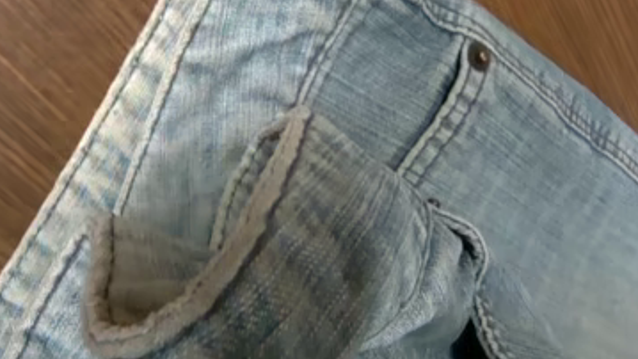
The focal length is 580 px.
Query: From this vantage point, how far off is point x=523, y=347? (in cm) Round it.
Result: It's about 24 centimeters away.
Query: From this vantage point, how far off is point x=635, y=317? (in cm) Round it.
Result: About 28 centimeters from the camera.
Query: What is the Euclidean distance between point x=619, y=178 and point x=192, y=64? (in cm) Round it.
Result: The distance is about 20 centimeters.
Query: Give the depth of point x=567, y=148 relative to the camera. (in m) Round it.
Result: 0.24 meters.
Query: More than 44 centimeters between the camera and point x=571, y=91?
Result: No
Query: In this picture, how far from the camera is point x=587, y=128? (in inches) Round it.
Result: I'd estimate 10 inches.
